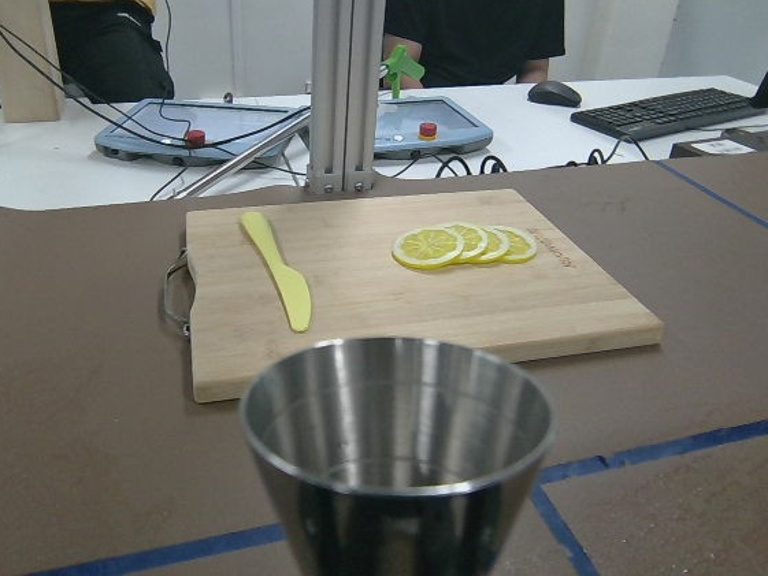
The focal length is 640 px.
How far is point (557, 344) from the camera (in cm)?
43.7
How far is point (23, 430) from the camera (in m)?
0.372
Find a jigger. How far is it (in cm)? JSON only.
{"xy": [399, 449], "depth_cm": 14.3}
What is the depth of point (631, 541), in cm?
31.8
